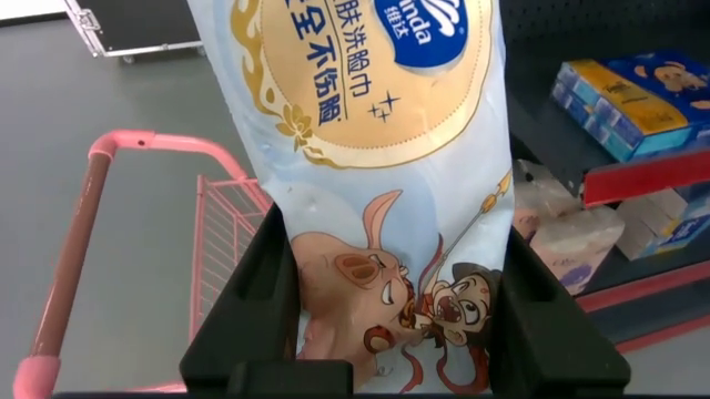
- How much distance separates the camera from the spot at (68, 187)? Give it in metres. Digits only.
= 1.749
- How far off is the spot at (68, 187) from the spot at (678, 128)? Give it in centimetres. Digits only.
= 218.3
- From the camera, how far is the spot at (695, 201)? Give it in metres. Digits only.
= 0.677
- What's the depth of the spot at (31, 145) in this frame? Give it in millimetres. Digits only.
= 1915
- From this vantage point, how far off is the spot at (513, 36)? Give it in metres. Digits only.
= 0.609
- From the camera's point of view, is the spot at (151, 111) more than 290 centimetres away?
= No
